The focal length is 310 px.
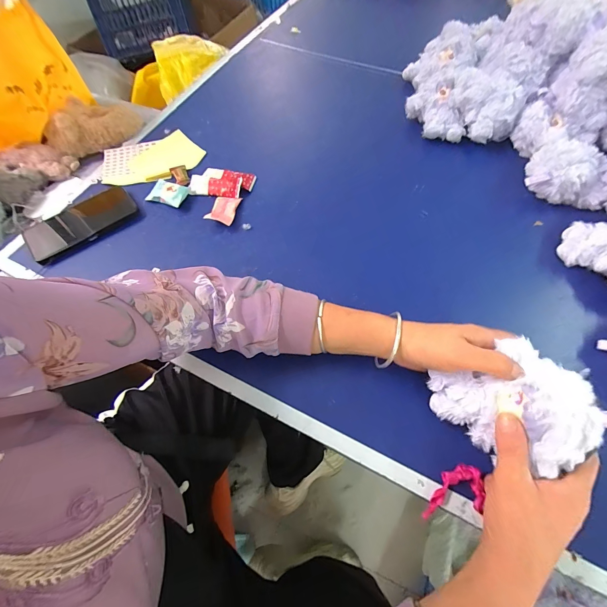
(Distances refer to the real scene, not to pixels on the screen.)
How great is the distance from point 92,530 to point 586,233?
25.34 inches

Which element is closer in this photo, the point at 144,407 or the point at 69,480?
the point at 69,480

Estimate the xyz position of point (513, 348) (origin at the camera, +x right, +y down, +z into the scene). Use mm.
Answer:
(203, 44, 301)

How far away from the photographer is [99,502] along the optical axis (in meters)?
0.244

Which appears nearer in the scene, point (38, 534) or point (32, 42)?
point (38, 534)

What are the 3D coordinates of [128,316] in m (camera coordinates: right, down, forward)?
(-0.151, 0.011, 0.270)

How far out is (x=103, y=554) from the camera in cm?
23.5

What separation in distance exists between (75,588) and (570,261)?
63.0 cm

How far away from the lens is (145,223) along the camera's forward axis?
51.0cm

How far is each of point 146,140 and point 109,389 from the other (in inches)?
19.24

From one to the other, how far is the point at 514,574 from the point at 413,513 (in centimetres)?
58.3

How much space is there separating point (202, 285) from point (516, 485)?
0.340 m

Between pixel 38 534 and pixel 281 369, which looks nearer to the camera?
pixel 38 534

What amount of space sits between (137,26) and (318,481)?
1564 mm

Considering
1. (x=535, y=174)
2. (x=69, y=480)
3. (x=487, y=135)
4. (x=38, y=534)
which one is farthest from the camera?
(x=487, y=135)

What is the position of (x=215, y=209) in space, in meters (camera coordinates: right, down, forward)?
(-0.140, -0.149, 0.495)

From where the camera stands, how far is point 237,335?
1.157ft

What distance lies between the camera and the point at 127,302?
0.898 feet

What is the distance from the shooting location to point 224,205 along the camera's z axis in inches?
19.93

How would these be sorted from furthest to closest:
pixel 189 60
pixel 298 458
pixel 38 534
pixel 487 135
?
pixel 189 60
pixel 298 458
pixel 487 135
pixel 38 534

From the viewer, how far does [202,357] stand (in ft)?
1.318

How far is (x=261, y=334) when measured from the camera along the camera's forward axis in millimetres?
347

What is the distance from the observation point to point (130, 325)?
269 millimetres
